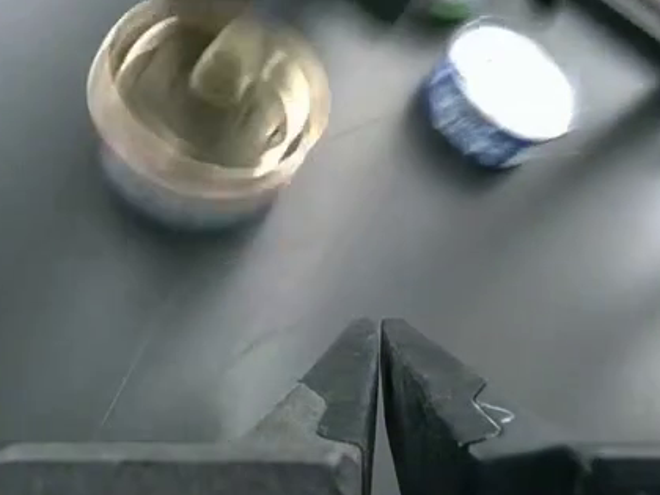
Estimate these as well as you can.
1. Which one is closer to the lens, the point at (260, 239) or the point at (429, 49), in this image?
The point at (260, 239) is closer to the camera.
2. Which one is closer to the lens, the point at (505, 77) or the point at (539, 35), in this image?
The point at (505, 77) is closer to the camera.
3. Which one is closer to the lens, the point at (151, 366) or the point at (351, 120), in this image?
The point at (151, 366) is closer to the camera.
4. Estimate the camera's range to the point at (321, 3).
12 in.
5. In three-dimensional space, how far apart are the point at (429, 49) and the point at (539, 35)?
Looks like 4 in.
